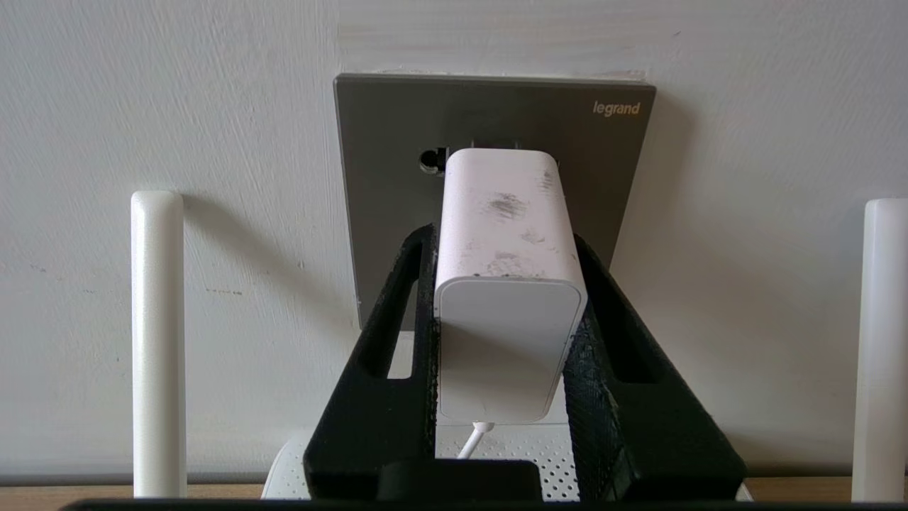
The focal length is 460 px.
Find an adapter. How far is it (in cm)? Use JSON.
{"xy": [507, 283], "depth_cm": 9.1}
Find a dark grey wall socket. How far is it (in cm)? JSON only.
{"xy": [382, 178], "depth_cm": 13.6}
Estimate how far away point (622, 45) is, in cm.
12.7
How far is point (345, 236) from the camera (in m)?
0.16
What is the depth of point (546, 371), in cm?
10.8
